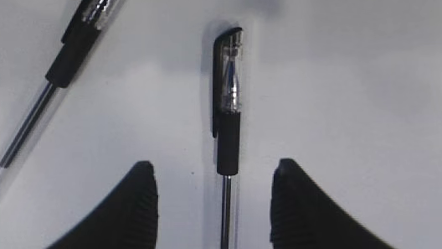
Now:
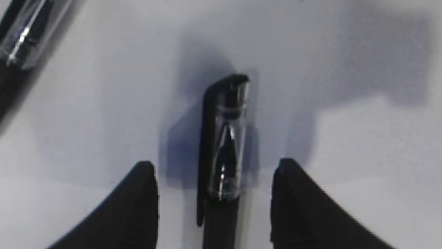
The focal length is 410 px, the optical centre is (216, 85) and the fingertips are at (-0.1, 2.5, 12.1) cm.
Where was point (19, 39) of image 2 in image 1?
[96, 6]
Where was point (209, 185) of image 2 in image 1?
[221, 104]
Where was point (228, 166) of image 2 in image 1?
[233, 89]
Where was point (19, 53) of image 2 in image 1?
[96, 16]
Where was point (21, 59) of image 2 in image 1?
[96, 20]
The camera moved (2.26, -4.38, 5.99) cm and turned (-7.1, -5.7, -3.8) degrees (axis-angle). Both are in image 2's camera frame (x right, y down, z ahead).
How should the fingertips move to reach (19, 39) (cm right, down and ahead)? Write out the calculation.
Same point in image 1: (96, 6)
Lens distortion: small
Corrected for the turn = (96, 6) rotated by (7.1, 5.7, 3.8) degrees = (143, -52)
Disparity in x = 143 − 19 = 124 px
Pixels from centre = 143 − 216 = -73 px
Depth = (focal length × move right − pixels from centre × move ahead) ÷ disparity = (410 × 2.26 − (-73) × 5.99) ÷ 124 = (926.6 − (-437.27)) ÷ 124 = 1363.87 ÷ 124 = 11.0 cm
Right of the camera = (x − centre x) × depth ÷ focal length = (19 − 216) × 11.0 ÷ 410 = -5.3 cm
Down from the camera = (y − centre y) × depth ÷ focal length = (39 − 85) × 11.0 ÷ 410 = -1.2 cm
From the fingertips = (right, down, depth) − fingertips = (-5.3, -1.2, 11.0) − (-0.1, 2.5, 12.1) = (-5.2, -3.7, -1.1) cm
Between the fingers? no
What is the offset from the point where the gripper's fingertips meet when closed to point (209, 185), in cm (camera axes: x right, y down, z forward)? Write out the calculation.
Same point in image 1: (221, 104)
Lens distortion: small
Corrected for the turn = (221, 104) rotated by (7.1, 5.7, 3.8) degrees = (262, 55)
Disparity in y = 55 − 185 = -130 px
Pixels from centre = 55 − 85 = -30 px
Depth = (focal length × move down − pixels from centre × move ahead) ÷ disparity = (410 × (-4.38) − (-30) × 5.99) ÷ (-130) = (-1795.8 − (-179.7)) ÷ (-130) = -1616.1 ÷ (-130) = 12.4 cm
Right of the camera = (x − centre x) × depth ÷ focal length = (209 − 216) × 12.4 ÷ 410 = -0.2 cm
Down from the camera = (y − centre y) × depth ÷ focal length = (185 − 85) × 12.4 ÷ 410 = 3.0 cm
From the fingertips = (right, down, depth) − fingertips = (-0.2, 3.0, 12.4) − (-0.1, 2.5, 12.1) = (-0.1, 0.5, 0.3) cm
Between the fingers? yes
